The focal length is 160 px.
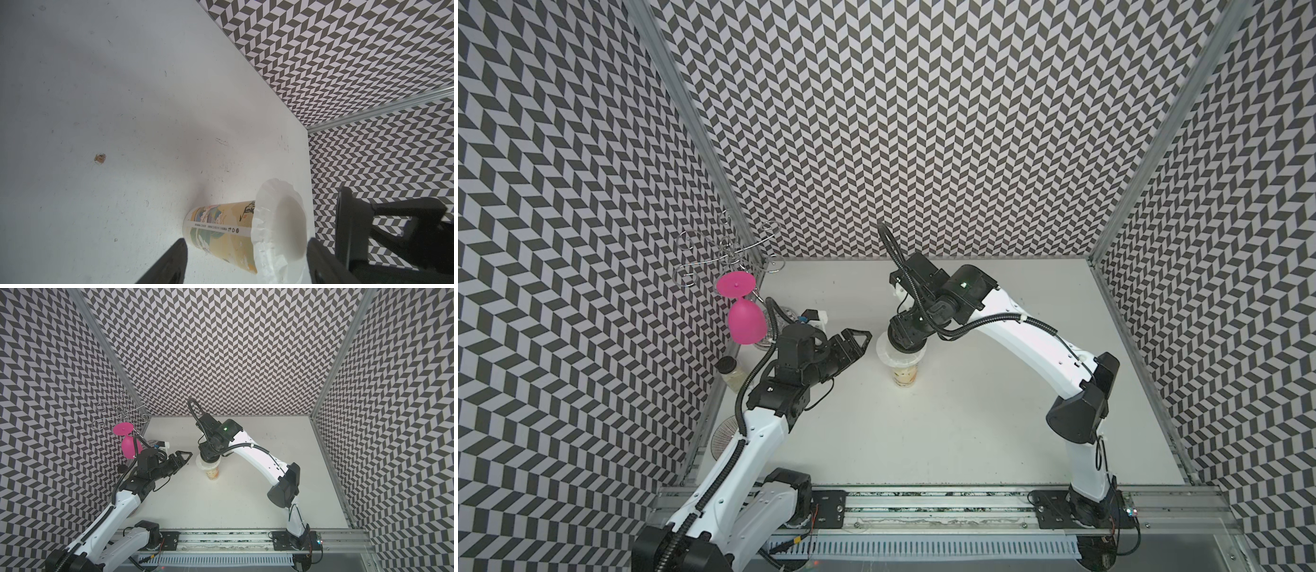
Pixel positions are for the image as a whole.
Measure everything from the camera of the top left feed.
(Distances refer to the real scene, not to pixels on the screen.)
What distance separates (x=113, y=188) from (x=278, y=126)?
1.819 feet

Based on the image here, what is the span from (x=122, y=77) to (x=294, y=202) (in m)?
0.284

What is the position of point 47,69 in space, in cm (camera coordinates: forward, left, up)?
(17.9, 21.0, 8.2)

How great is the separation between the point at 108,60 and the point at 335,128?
928mm

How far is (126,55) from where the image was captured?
0.806 ft

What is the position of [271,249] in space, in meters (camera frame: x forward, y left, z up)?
(0.141, -0.033, -0.085)

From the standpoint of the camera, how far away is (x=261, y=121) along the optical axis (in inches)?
21.09

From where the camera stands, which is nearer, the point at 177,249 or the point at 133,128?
the point at 177,249

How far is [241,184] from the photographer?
39.7 cm

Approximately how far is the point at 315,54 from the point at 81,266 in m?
0.667

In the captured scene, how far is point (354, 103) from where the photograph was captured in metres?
0.708

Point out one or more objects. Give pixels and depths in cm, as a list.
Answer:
- milk tea cup (221, 236): 18.5 cm
- leak-proof paper (279, 221): 15.2 cm

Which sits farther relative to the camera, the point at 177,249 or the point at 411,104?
the point at 411,104

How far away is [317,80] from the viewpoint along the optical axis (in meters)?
0.597

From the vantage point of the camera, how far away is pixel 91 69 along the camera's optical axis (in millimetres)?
210

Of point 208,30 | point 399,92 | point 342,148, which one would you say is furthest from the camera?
point 342,148

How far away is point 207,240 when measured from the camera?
20.2cm

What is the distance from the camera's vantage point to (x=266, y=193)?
0.523ft
